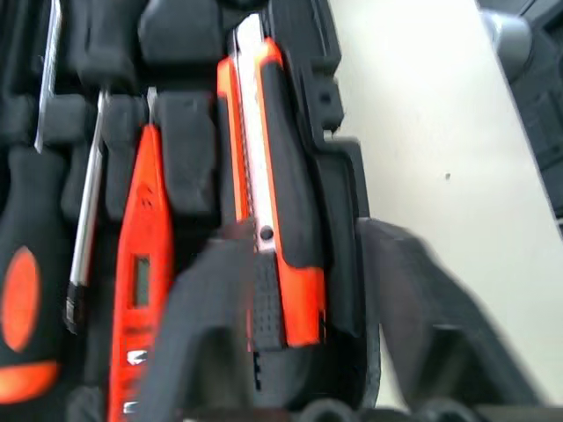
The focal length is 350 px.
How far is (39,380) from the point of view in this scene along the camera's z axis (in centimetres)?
10.7

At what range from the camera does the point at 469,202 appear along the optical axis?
15.6 centimetres

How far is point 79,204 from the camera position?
0.413 feet

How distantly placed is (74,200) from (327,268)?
95mm

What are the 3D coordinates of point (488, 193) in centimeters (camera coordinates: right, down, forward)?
(9.5, -0.9, 15.8)

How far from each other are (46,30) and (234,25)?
85 millimetres

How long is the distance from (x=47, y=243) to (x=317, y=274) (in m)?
0.092

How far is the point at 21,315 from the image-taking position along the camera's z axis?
0.351 feet

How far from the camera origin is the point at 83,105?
136 millimetres

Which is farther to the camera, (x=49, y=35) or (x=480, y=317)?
(x=49, y=35)

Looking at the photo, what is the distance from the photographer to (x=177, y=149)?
131 millimetres

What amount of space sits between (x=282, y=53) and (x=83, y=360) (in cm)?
14.0

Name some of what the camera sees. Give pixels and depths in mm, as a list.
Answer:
- orange-and-black utility knife (277, 202): 120 mm

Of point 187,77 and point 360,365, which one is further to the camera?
point 187,77

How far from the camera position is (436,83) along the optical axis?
0.178 metres

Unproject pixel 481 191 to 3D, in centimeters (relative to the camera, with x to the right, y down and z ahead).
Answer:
(9.2, -1.0, 15.8)

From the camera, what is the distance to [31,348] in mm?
106

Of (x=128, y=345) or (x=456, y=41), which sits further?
(x=456, y=41)
